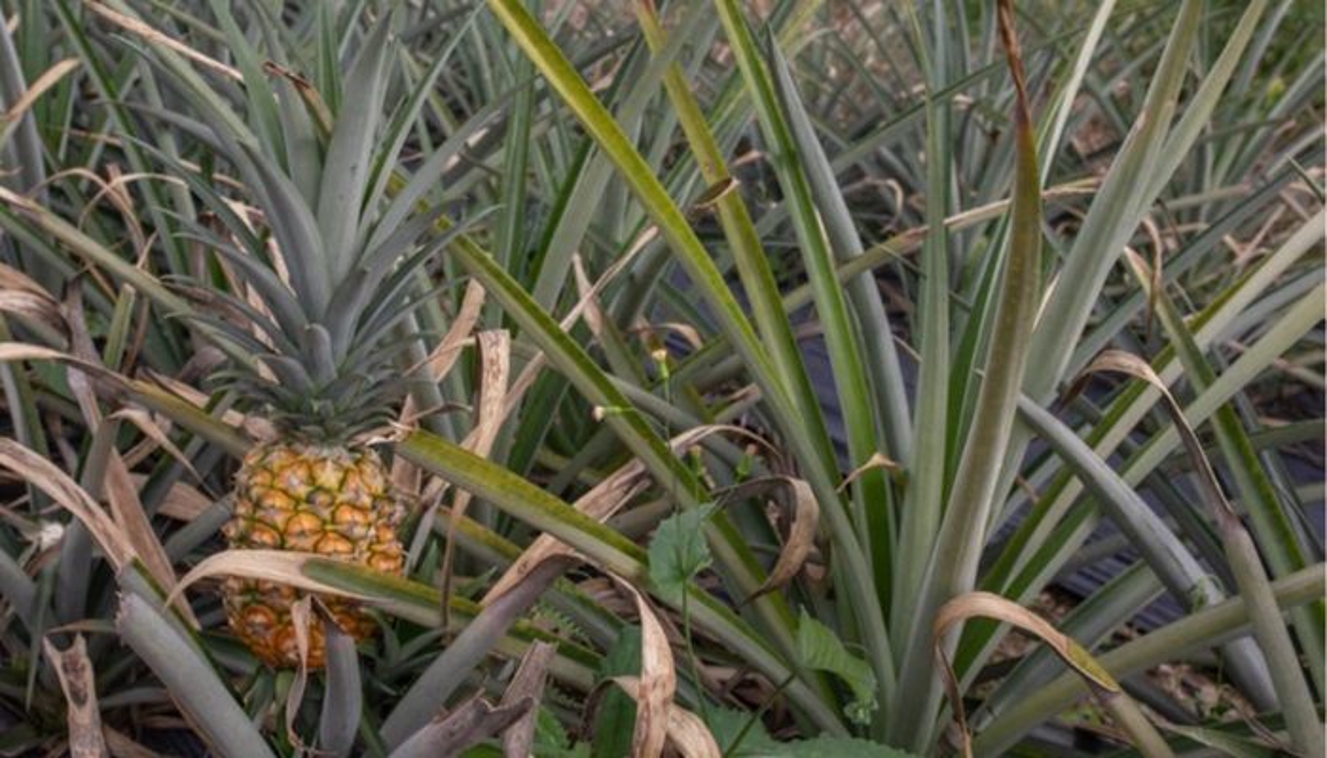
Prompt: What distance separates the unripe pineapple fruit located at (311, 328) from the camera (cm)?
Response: 123.6 centimeters

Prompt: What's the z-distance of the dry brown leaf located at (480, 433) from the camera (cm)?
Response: 135.1 centimeters

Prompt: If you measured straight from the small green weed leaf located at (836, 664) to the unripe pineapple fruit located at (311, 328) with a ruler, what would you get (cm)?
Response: 39.0 centimeters

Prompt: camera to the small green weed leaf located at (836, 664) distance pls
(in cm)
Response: 127.5 centimeters

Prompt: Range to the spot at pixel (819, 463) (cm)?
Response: 141.1 centimeters

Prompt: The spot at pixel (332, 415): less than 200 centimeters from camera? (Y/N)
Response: Y

